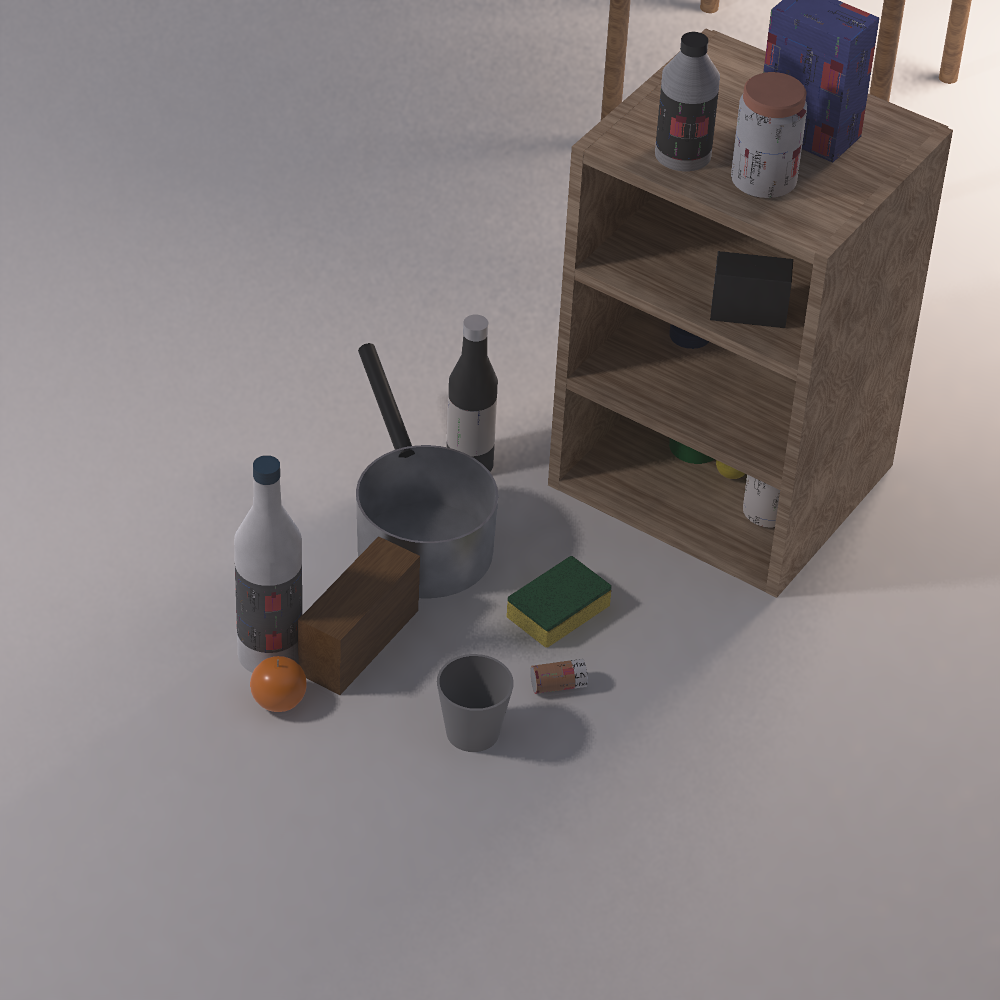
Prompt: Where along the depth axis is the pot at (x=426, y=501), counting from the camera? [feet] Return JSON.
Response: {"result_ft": 11.9}

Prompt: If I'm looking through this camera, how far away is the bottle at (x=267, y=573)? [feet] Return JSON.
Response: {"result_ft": 10.8}

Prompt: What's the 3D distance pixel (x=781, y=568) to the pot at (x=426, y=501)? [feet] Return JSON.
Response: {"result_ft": 1.5}

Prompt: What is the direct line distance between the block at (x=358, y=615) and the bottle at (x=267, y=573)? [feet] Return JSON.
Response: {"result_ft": 0.4}

